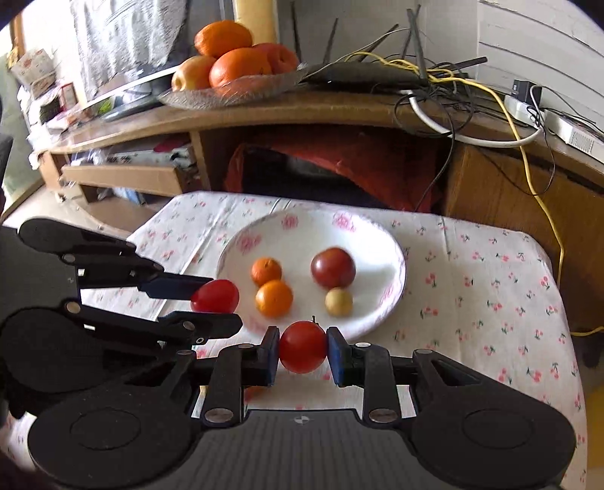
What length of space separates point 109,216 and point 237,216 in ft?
1.959

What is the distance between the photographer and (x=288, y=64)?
33.7 cm

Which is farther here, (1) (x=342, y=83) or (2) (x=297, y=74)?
(1) (x=342, y=83)

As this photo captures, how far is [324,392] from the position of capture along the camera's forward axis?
0.201 meters

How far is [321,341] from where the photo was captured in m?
0.134

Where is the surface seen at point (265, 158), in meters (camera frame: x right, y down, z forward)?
(-0.063, -0.182, 0.446)

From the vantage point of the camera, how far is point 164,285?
17.1cm

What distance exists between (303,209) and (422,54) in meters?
0.347

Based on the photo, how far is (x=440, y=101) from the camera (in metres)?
0.284

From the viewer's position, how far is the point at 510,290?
24.1 centimetres

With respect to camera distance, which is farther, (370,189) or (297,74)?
(370,189)

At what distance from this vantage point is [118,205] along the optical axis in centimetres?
72.2

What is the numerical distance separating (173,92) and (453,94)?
393 millimetres

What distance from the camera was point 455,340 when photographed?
21.6cm

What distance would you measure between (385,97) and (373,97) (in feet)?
0.052

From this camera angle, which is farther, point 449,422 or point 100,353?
point 100,353

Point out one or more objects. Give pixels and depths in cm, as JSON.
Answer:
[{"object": "dark red fruit", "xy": [333, 267], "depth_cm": 24.4}, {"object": "cherry-print tablecloth", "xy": [491, 287], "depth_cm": 24.9}, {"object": "small tan fruit", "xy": [339, 300], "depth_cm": 23.2}]

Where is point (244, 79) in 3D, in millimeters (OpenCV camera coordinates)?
(-69, -218, 270)
